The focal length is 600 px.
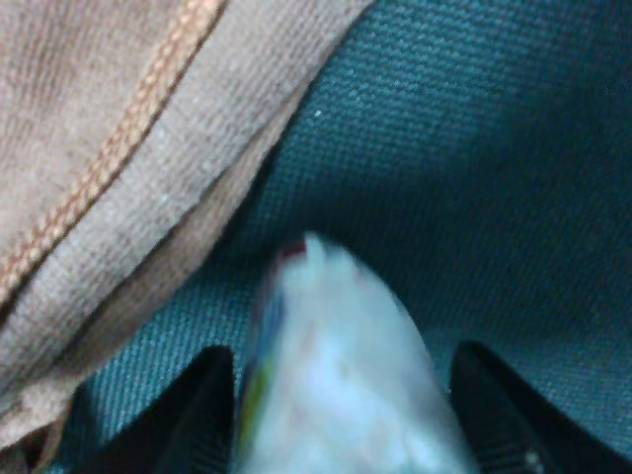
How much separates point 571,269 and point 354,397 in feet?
0.247

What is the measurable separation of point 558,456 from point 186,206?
68mm

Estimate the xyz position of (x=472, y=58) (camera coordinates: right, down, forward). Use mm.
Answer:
(30, -36, 118)

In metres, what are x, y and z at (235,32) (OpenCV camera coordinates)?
(-0.013, -0.032, 0.094)

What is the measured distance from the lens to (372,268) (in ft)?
0.453

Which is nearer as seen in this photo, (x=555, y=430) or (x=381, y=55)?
(x=555, y=430)

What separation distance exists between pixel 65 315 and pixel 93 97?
36 millimetres

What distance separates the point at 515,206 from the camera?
0.133 meters

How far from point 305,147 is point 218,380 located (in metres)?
0.050

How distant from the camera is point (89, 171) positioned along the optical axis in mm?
97

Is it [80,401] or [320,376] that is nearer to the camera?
[320,376]

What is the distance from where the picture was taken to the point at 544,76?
12.0cm

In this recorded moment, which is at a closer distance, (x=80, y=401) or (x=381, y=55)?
(x=381, y=55)

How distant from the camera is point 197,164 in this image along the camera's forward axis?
9.9cm

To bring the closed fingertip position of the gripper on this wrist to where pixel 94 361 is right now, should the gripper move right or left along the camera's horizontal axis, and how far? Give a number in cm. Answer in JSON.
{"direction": "left", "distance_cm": 4.6}

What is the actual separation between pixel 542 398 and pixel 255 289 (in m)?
0.067

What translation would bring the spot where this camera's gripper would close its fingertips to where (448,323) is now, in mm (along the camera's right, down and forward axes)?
(28, -10, 22)

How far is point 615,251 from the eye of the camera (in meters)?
0.139

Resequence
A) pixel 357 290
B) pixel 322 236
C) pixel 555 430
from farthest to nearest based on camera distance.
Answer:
pixel 322 236 → pixel 357 290 → pixel 555 430

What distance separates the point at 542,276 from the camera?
5.55 inches

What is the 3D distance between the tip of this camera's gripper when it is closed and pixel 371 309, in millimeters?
24

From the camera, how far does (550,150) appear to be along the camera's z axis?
127 millimetres

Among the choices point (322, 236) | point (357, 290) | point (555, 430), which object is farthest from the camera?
point (322, 236)

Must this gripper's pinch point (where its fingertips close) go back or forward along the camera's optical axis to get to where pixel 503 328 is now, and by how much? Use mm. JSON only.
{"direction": "forward", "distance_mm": 23}

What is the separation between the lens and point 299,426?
0.279 ft

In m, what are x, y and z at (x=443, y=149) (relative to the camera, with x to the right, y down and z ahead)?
(0.026, -0.019, 0.126)

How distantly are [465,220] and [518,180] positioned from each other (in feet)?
0.046
